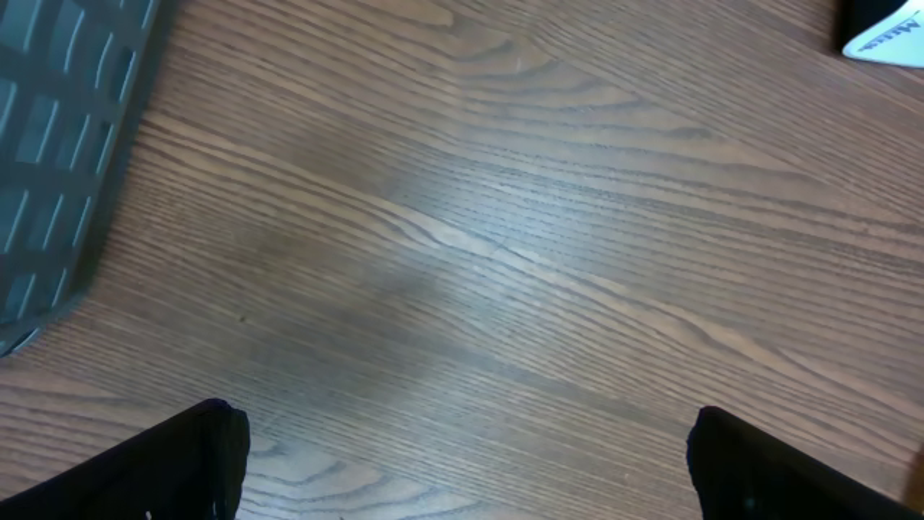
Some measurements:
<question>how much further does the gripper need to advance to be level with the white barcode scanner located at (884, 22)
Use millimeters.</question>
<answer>Still 250 millimeters.</answer>
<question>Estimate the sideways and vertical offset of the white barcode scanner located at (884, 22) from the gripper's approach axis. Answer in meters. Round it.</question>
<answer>Move 0.26 meters to the right and 0.08 meters up.</answer>
